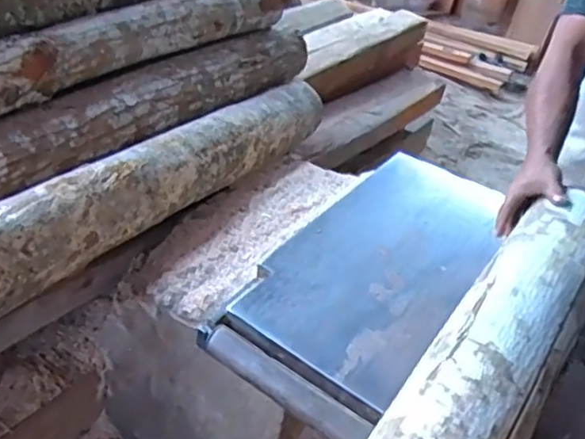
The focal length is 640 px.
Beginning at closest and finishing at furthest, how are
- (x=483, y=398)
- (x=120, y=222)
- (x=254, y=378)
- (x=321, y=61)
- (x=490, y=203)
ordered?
(x=483, y=398) < (x=254, y=378) < (x=120, y=222) < (x=490, y=203) < (x=321, y=61)

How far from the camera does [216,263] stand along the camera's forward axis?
1209 millimetres

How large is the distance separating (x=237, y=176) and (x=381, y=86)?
41.85 inches

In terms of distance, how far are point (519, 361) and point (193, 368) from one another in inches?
22.51

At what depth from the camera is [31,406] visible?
4.142ft

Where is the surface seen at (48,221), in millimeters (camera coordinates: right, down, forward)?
(-399, 5, 1003)

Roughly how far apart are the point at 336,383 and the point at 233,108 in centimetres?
75.2

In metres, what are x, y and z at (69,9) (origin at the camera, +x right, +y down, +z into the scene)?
(-0.447, -0.421, 1.199)

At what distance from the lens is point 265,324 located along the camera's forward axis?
0.96 metres

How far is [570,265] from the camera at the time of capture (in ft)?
3.17

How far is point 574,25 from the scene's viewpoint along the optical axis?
1.22 m

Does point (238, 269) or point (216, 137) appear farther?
point (216, 137)

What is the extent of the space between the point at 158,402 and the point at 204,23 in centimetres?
85.1

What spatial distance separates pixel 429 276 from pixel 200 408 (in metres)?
0.48

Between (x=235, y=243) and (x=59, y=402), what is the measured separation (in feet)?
1.65

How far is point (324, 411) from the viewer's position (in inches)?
34.49

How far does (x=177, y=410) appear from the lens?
1.28 metres

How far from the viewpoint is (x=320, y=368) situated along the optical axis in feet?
3.01

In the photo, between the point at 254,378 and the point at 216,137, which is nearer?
the point at 254,378

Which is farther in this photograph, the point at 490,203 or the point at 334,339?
the point at 490,203

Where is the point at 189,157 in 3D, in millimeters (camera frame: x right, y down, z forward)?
(-206, -125, 1256)

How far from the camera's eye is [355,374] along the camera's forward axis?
92.3 cm

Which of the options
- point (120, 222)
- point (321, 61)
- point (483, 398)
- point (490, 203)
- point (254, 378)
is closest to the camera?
point (483, 398)
